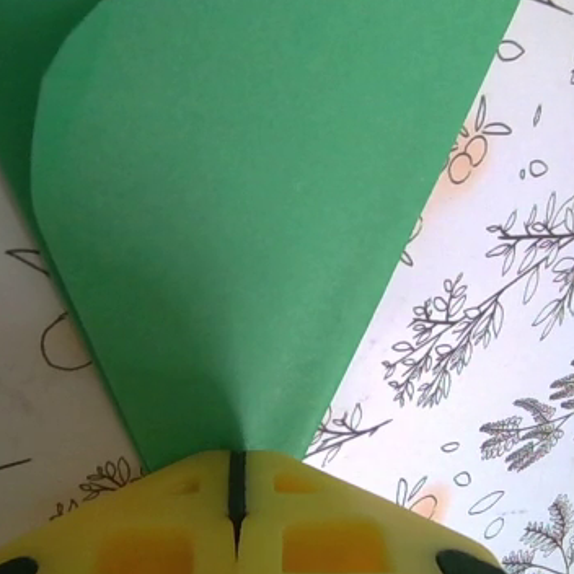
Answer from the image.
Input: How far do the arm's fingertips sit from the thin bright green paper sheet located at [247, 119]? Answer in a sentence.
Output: Right now, the thin bright green paper sheet located at [247, 119] is 2.1 in from the gripper tips.
